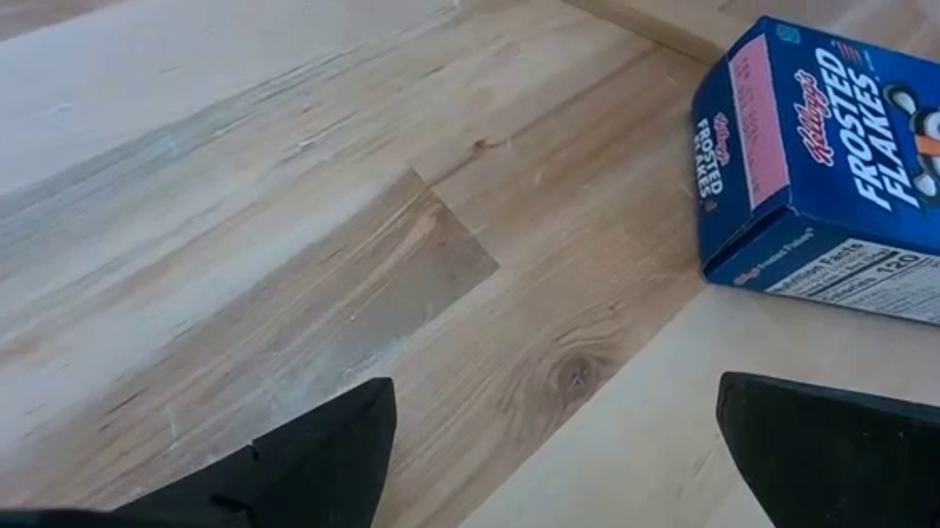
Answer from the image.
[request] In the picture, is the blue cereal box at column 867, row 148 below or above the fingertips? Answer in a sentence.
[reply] In the picture, the blue cereal box at column 867, row 148 is above the fingertips.
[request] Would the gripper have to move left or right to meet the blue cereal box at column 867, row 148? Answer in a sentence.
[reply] To reach the blue cereal box at column 867, row 148, the hand has to go right.
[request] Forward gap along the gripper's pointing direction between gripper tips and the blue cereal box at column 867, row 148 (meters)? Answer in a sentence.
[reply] To be level with the blue cereal box at column 867, row 148, the gripper must still advance 0.060 m.
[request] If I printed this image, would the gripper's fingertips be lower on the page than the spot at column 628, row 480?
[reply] No.
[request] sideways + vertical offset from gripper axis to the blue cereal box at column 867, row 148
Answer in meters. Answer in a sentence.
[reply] To line the gripper up with the blue cereal box at column 867, row 148 in its own frame, it should move 0.091 m to the right and 0.046 m up.
